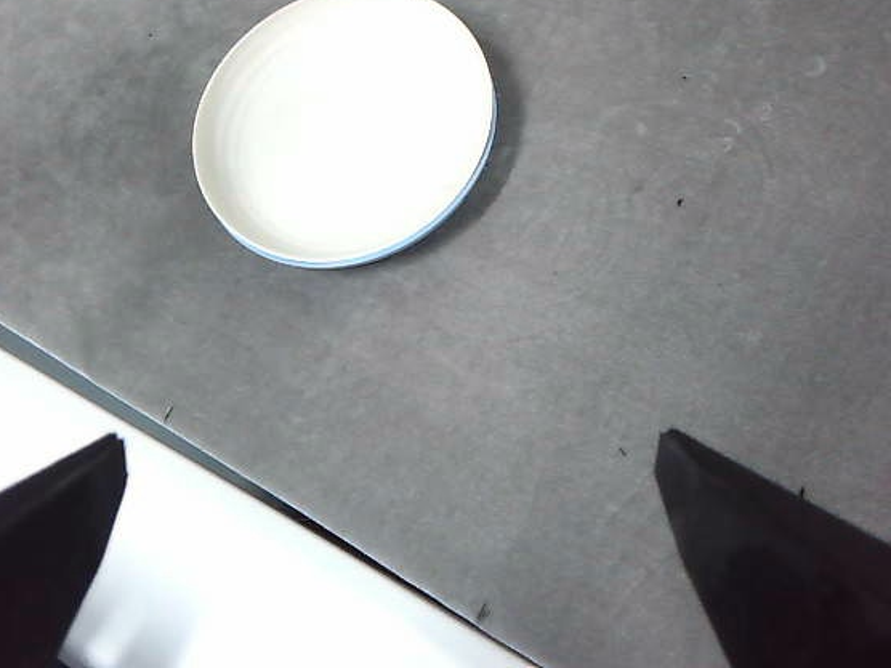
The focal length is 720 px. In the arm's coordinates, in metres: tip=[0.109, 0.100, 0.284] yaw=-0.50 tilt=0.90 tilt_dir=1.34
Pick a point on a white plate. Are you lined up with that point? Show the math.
White plate: at (343, 127)
Going straight down, the gripper lands at: (564, 589)
Error right in the picture: about -0.113 m
Error up in the picture: about 0.289 m
Picture right, in the arm's axes = (cos(yaw), sin(yaw)) = (cos(-0.50), sin(-0.50)) = (0.878, -0.479)
Picture up, in the arm's axes = (-sin(yaw), cos(yaw)) = (0.479, 0.878)
Move = error right * picture right + error up * picture up = -0.113 * (0.878, -0.479) + 0.289 * (0.479, 0.878) = (0.039, 0.308) m
Goal = tip + move = (0.109, 0.100) + (0.039, 0.308) = (0.148, 0.408) m
Length of the move = sqrt(0.039^2 + 0.308^2) = 0.310 m
Lined up (within 0.02 m)? 0.310 >= 0.02, so no
